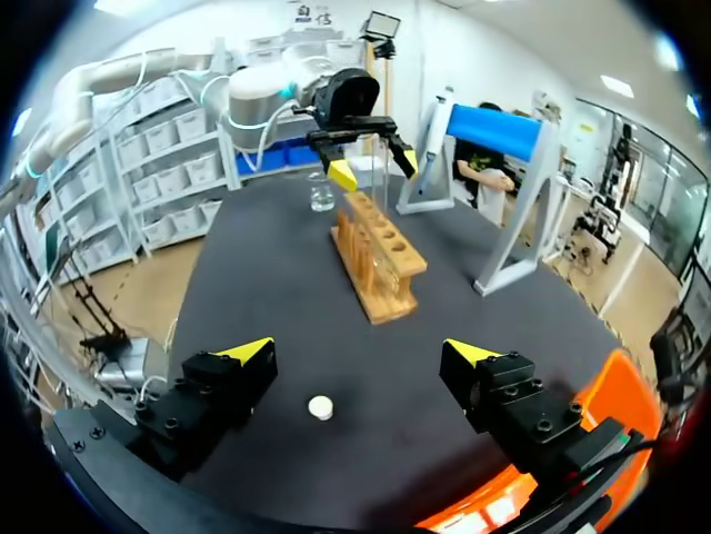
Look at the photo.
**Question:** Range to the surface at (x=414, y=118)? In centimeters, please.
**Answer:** 234

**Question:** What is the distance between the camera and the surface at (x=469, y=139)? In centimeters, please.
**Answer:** 33

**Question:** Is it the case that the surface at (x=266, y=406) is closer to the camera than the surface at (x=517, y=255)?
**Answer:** yes

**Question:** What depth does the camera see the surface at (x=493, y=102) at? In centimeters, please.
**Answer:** 239

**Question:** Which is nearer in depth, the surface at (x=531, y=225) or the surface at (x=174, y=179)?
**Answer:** surface at (x=174, y=179)

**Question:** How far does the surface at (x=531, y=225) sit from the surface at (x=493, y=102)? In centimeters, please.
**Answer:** 188

